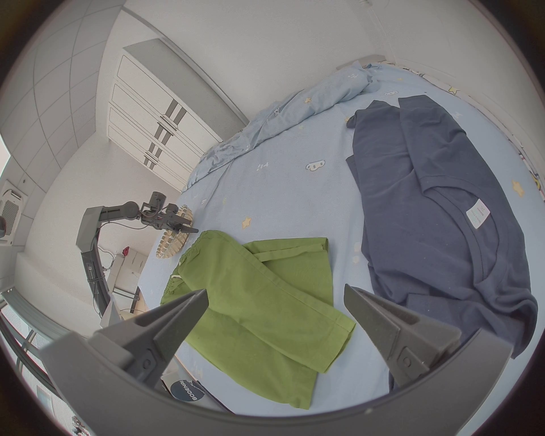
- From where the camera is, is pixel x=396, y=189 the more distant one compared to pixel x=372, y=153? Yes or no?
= no
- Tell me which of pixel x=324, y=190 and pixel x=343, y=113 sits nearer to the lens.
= pixel x=324, y=190
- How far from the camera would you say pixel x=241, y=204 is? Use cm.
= 46.8
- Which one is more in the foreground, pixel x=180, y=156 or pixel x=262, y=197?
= pixel x=262, y=197
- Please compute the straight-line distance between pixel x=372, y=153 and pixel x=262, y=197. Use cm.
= 29.8
